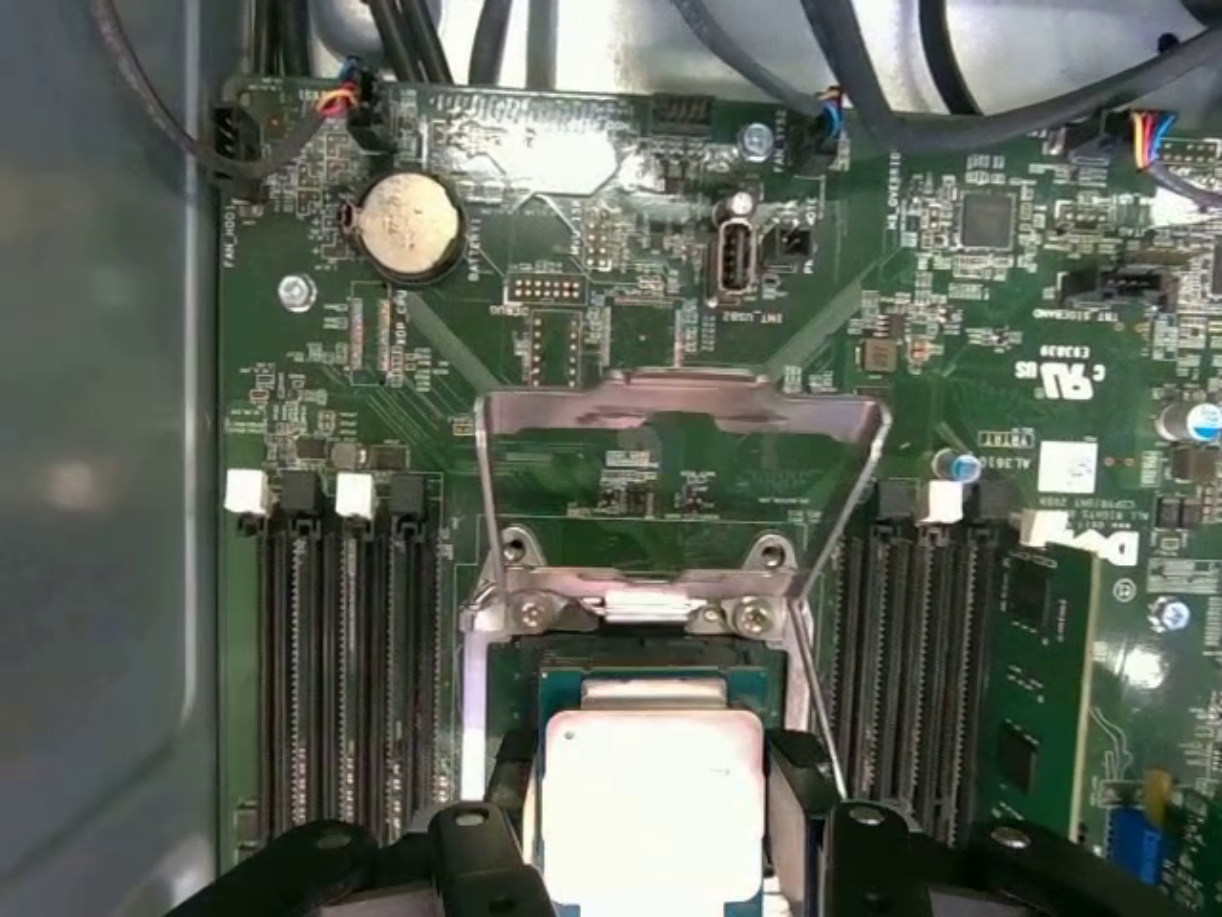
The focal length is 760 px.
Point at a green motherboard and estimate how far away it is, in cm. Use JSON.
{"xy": [1020, 639], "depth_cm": 15.6}
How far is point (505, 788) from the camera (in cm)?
12.6
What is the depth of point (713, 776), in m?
0.146
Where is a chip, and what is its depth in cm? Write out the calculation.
Position in the image: (986, 224)
Opposite edges: (985, 246), (988, 193)
Apparent size = √((988 - 985)² + (246 - 193)²) = 53 px
Real size ≈ 1.2 cm
Depth = focal length × real size / apparent size = 760 × 1.2 / 53 = 17.2 cm
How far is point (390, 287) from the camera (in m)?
0.160
